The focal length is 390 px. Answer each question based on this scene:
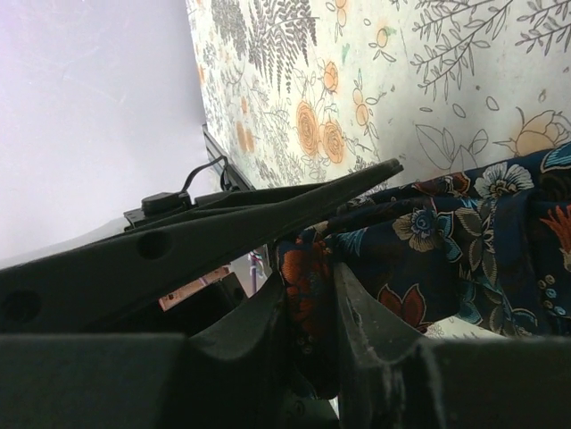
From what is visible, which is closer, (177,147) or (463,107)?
(463,107)

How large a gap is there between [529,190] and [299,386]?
8.8 centimetres

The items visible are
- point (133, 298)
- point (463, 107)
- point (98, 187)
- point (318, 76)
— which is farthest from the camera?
point (98, 187)

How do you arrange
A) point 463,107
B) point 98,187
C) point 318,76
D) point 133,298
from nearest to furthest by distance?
point 133,298 < point 463,107 < point 318,76 < point 98,187

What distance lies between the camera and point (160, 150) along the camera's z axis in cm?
75.4

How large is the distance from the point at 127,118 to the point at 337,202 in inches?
26.76

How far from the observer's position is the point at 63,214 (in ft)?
2.450

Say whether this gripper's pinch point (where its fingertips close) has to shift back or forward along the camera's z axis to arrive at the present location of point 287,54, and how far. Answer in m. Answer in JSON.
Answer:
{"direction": "forward", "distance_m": 0.134}

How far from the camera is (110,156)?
72.9 centimetres

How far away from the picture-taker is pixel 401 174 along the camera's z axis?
0.601 ft

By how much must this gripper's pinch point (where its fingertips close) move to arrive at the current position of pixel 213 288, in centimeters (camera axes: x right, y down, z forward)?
(-4.2, 1.2, 2.0)

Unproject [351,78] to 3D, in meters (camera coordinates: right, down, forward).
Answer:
(0.036, -0.074, 0.207)

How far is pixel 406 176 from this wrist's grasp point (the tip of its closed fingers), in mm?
67

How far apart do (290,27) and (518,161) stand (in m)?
0.202

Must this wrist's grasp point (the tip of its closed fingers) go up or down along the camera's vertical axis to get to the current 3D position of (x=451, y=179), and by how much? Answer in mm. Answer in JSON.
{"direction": "up", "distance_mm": 33}

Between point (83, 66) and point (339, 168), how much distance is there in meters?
0.587

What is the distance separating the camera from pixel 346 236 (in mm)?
132

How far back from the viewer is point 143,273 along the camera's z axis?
0.109m

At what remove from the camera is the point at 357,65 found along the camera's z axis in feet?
0.649

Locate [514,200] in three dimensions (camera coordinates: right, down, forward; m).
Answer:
(0.066, -0.004, 0.106)

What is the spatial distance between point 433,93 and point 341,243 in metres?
0.073

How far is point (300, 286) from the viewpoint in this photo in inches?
4.52

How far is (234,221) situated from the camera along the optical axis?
0.118 meters

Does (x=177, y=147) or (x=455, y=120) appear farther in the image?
(x=177, y=147)

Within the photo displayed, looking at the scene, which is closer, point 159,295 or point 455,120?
point 159,295

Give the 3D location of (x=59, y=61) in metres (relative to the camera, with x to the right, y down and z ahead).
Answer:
(-0.358, -0.244, 0.643)

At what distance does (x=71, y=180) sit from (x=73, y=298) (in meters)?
0.712
